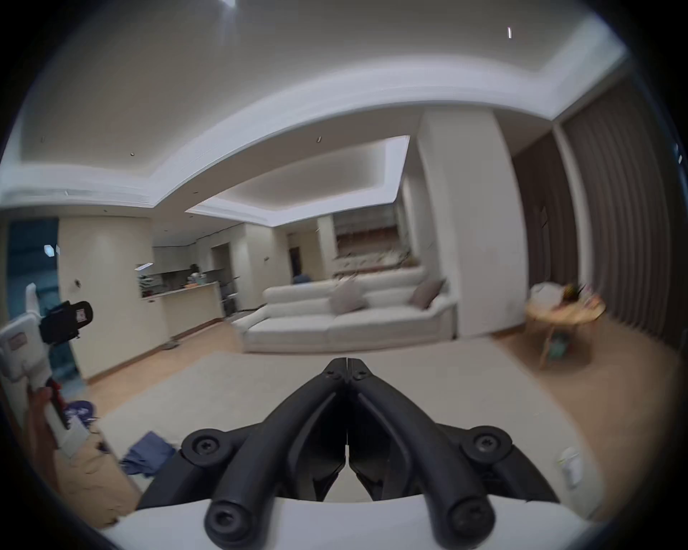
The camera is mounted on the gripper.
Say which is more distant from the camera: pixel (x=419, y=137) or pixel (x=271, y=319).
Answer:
pixel (x=271, y=319)
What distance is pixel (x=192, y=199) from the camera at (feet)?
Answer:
7.9 ft
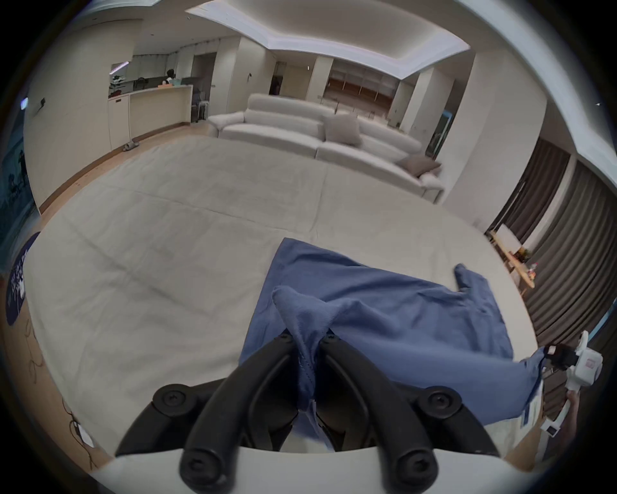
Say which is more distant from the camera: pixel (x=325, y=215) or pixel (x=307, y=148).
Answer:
pixel (x=307, y=148)
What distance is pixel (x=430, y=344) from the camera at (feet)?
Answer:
0.6 ft
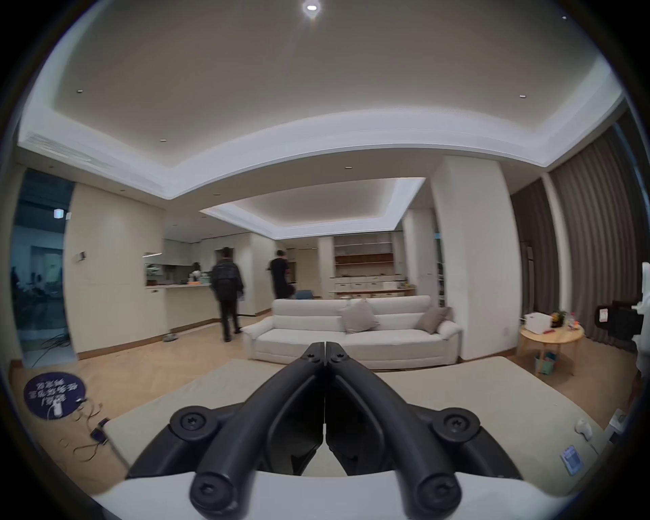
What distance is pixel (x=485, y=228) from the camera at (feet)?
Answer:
4.9 ft
